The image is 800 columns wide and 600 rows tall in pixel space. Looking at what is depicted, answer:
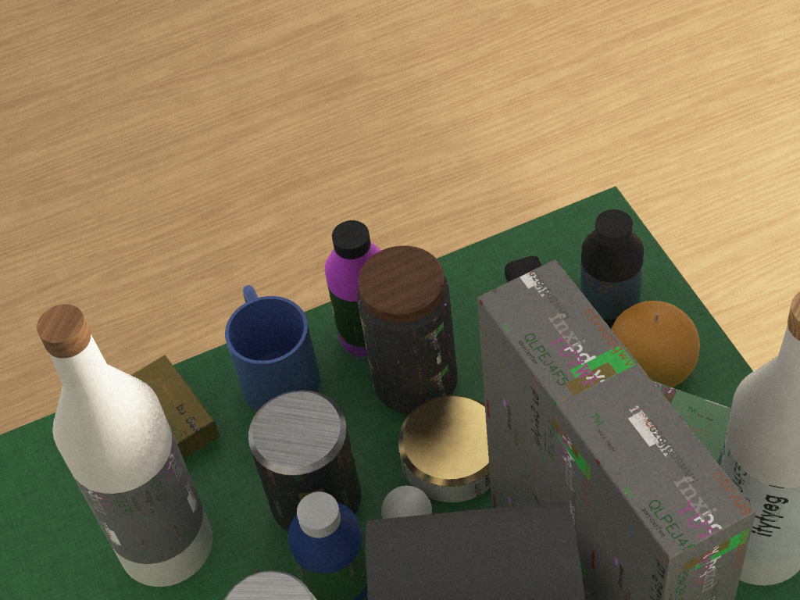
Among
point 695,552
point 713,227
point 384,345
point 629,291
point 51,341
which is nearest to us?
point 695,552

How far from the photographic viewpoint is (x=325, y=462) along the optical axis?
1026 millimetres

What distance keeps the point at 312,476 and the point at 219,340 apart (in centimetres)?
100.4

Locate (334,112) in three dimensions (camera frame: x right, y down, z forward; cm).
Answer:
(-10.6, -30.5, 226.7)

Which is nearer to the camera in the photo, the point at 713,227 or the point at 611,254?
the point at 611,254

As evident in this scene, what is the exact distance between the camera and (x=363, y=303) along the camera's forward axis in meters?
1.076

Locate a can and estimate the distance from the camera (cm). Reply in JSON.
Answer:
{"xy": [446, 448], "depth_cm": 110.8}

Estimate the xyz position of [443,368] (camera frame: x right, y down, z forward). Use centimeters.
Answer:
(3.5, 5.5, 113.1)

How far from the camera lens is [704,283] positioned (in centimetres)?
199.7

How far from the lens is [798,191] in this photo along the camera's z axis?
2.084 metres

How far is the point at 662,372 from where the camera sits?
1.119 metres

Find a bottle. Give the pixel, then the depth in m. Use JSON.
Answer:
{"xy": [612, 266], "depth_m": 1.140}

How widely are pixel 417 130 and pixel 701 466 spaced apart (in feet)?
4.846

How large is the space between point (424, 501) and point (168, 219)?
46.23 inches

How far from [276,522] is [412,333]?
19.1cm

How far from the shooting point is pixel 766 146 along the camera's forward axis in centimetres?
214.2

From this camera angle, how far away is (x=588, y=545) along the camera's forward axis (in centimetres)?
90.7

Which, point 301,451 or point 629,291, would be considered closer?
point 301,451

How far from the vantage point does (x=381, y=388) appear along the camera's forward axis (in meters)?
1.154
